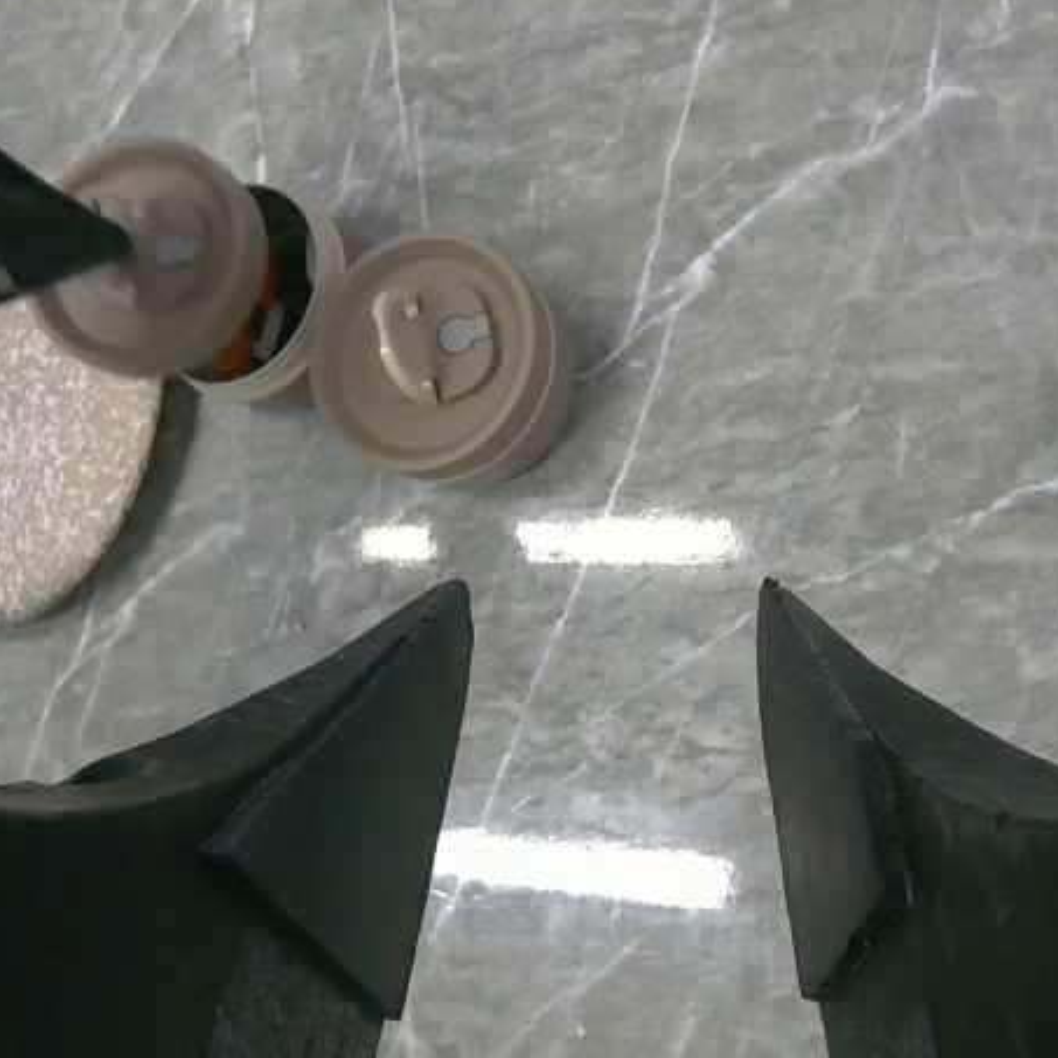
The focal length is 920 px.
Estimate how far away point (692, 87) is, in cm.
46.8
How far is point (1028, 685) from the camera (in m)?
0.382
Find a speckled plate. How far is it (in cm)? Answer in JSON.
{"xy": [12, 449], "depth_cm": 56.6}
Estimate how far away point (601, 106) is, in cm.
48.3
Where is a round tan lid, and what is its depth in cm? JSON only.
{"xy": [152, 311], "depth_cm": 42.5}
